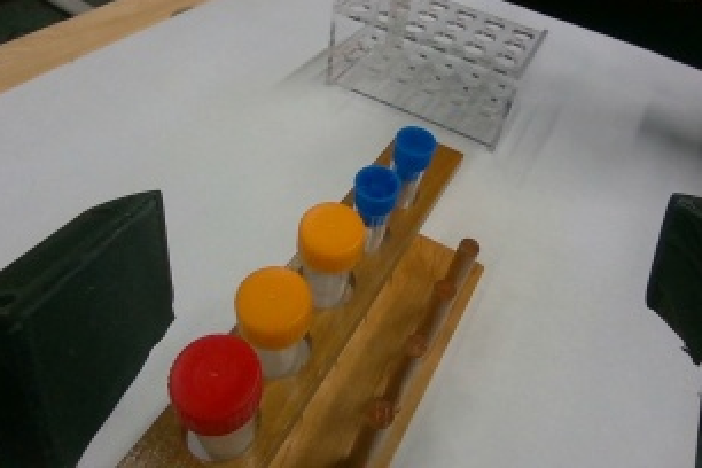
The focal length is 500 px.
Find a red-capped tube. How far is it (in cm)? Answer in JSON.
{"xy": [216, 388], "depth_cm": 11.3}
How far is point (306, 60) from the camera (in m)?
0.456
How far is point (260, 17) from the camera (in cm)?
50.4
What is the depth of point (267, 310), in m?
0.131
